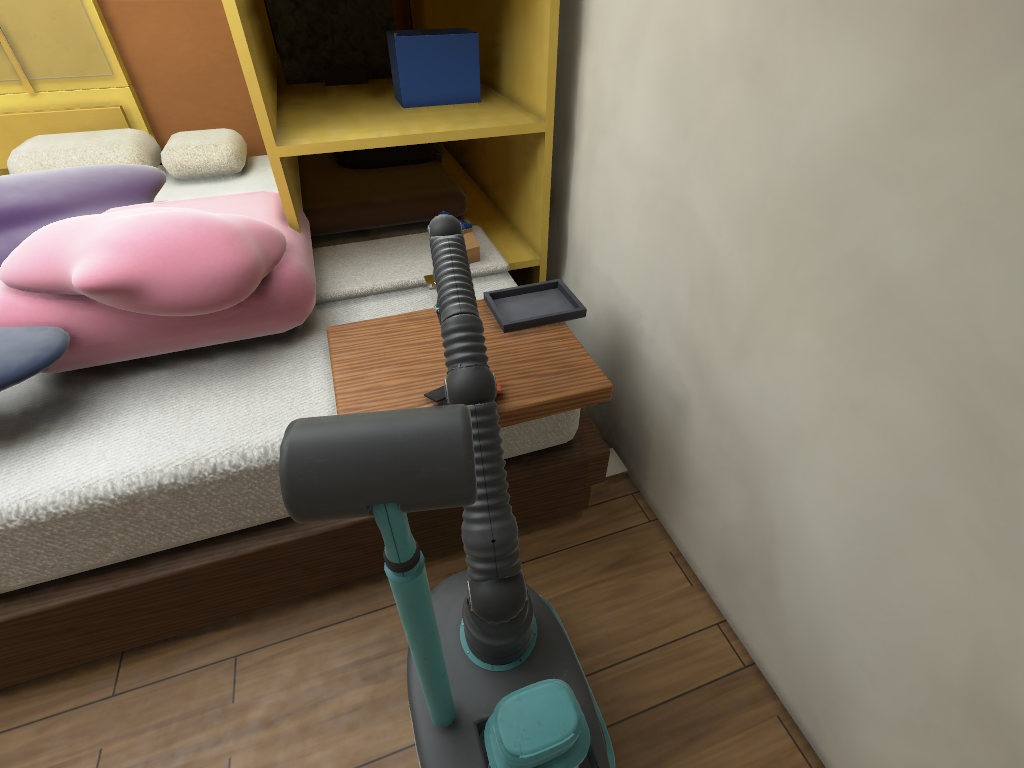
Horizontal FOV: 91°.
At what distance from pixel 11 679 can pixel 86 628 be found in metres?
0.267

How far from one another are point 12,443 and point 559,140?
190.9 centimetres

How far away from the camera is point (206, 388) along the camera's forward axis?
141.0 centimetres

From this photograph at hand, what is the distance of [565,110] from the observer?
183.5 centimetres

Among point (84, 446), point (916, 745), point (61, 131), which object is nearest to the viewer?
point (916, 745)

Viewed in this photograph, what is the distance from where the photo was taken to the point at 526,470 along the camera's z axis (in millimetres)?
1572

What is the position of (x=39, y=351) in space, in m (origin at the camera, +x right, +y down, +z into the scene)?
(-1.122, -0.077, 1.200)

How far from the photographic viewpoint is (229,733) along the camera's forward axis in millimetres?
1330

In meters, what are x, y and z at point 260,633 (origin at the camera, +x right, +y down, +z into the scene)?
(-0.760, 0.754, 1.526)

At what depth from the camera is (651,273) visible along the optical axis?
1537 mm

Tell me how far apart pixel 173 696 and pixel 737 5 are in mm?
2183

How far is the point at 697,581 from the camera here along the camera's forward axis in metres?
1.653

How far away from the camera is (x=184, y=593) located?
1.372 m

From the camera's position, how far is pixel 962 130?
71.7 centimetres

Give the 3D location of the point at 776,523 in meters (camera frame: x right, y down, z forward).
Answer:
(0.656, 0.346, 1.253)

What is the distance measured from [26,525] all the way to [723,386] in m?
1.690

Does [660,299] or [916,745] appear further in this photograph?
[660,299]

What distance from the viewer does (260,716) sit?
4.463 ft

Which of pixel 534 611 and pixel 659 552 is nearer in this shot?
pixel 534 611

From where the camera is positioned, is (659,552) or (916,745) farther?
(659,552)

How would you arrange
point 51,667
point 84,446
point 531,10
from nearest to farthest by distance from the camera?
point 84,446, point 51,667, point 531,10

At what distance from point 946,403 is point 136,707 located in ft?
6.572

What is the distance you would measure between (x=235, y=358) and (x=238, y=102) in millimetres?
2288
